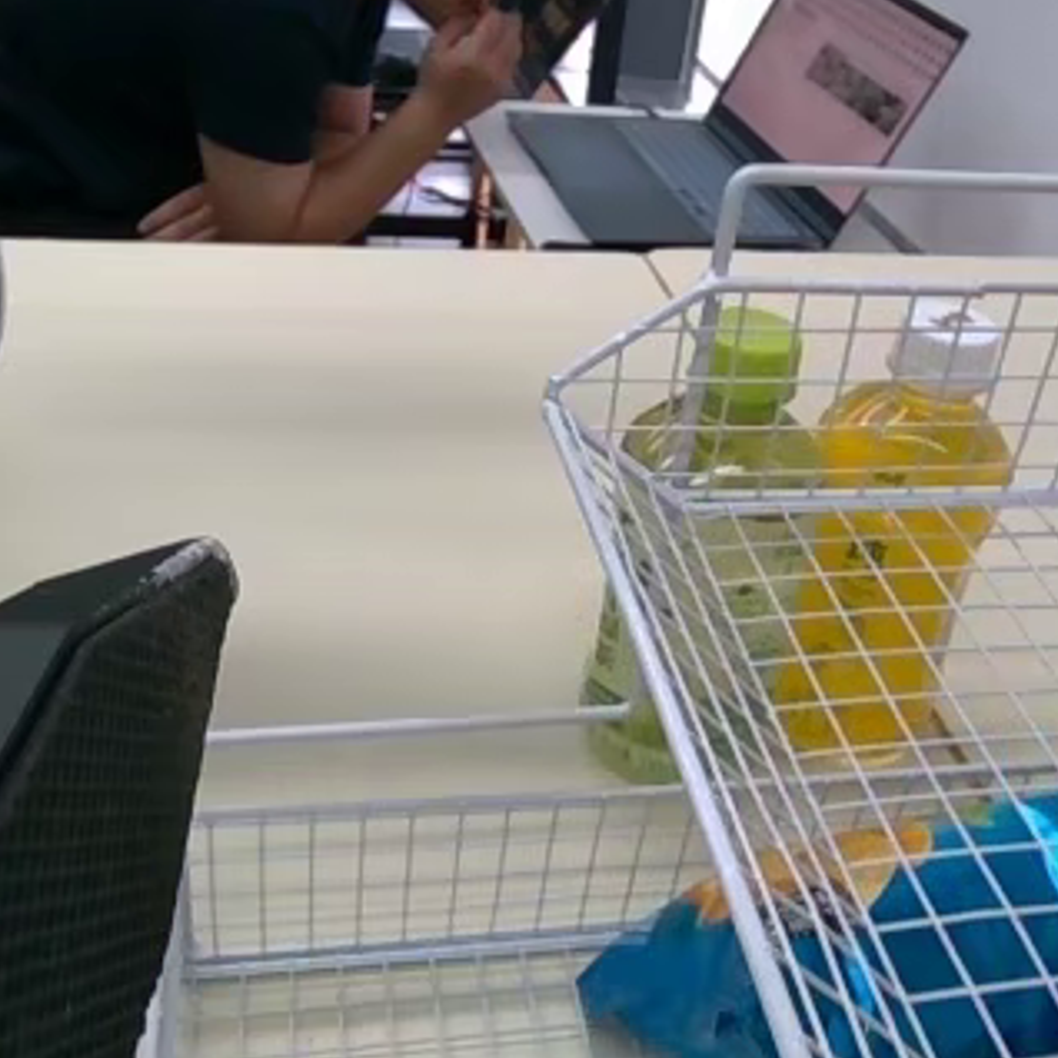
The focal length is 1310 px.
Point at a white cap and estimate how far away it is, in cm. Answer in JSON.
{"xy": [949, 351], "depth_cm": 38.3}
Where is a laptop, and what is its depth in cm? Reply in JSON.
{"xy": [846, 61], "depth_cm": 124.4}
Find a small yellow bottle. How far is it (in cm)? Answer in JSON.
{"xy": [889, 567], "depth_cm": 38.8}
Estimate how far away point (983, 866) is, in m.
0.253
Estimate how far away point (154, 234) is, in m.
1.169
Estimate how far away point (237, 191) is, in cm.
112.6
